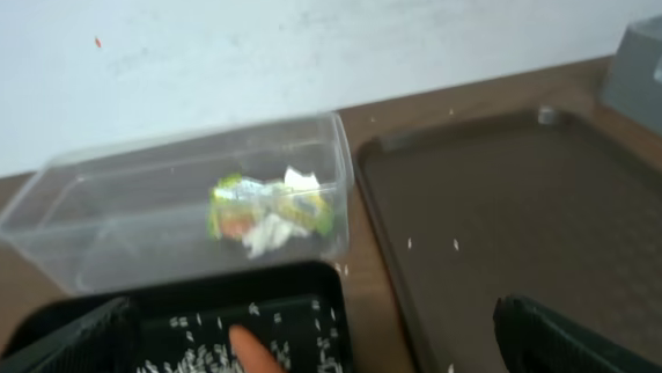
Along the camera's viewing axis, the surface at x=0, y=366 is 2.4 inches out.
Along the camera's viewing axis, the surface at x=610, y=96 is 20.5 inches out.
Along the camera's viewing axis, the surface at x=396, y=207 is 16.5 inches out.
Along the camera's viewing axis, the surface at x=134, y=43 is 19.3 inches out.
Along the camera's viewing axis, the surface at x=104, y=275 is 13.9 inches out.
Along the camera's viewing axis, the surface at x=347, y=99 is 23.7 inches out.
